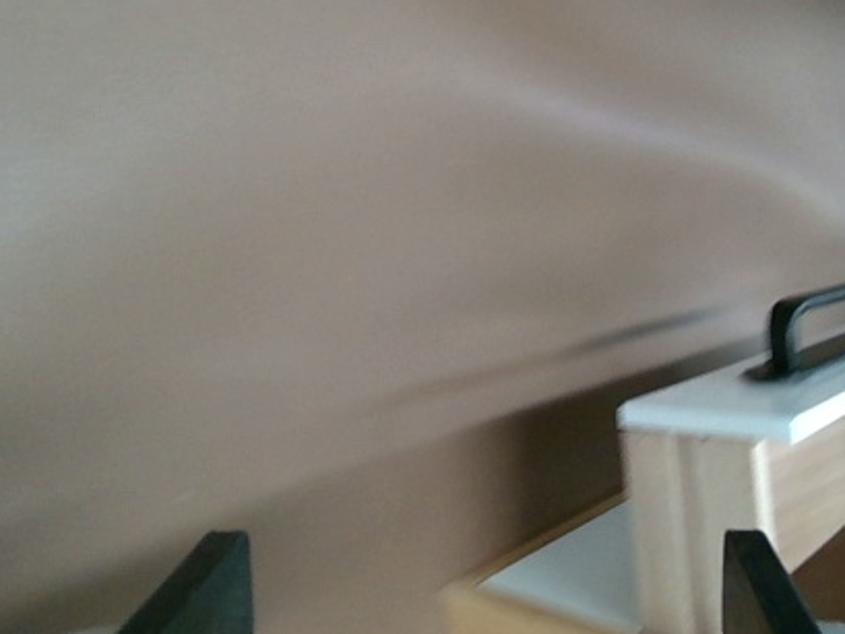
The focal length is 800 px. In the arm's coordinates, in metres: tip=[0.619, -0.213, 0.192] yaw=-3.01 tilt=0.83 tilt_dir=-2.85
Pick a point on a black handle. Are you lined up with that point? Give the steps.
Black handle: pixel (788, 360)
Where the gripper would land if lowered straight down: (130, 428)
Gap right in the picture ~ 0.210 m
Gap up in the picture ~ 0.016 m
Picture right, in the arm's axes = (cos(yaw), sin(yaw)) = (cos(-3.01), sin(-3.01)) = (-0.991, -0.131)
Picture up, in the arm's axes = (-sin(yaw), cos(yaw)) = (0.131, -0.991)
Move = gap right * picture right + gap up * picture up = 0.210 * (-0.991, -0.131) + 0.016 * (0.131, -0.991) = (-0.206, -0.043) m
Goal = tip + move = (0.619, -0.213) + (-0.206, -0.043) = (0.413, -0.256) m
Distance to move = sqrt((-0.206)**2 + (-0.043)**2) = 0.210 m
Lined up (within 0.02 m)? 0.210 >= 0.02, so no
